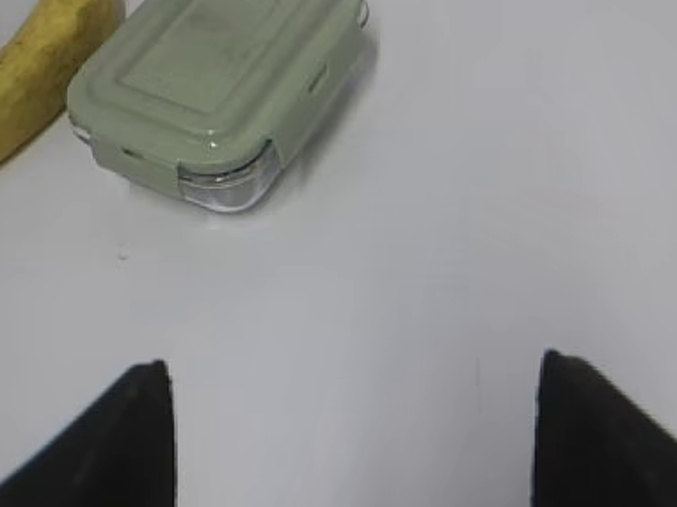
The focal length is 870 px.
Input: What's the spacing between the jaw tips and the lunch box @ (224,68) in centimeters?
Output: Distance is 29.6 cm.
